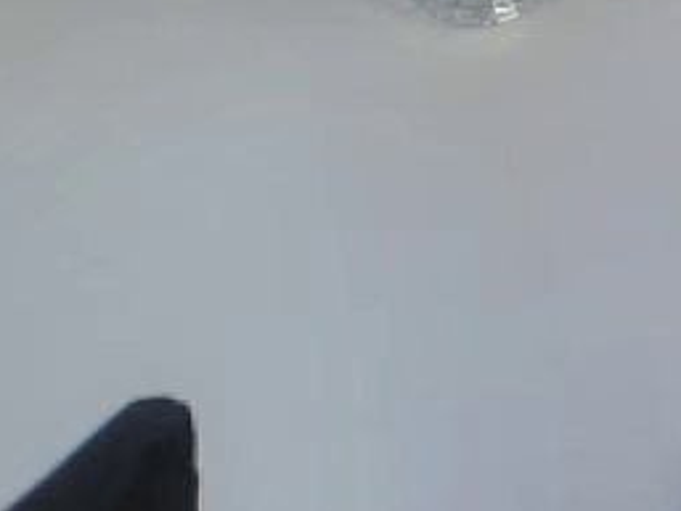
The actual distance between the surface at [274, 311] and the surface at [356, 70] is close to ten centimetres.
The actual distance between the surface at [316, 247] and the surface at [335, 67] is close to eight centimetres.
The actual distance between the surface at [324, 371] and the surface at [404, 64] is close to twelve centimetres.
The image puts the surface at [316, 247] at a depth of forty-two centimetres.
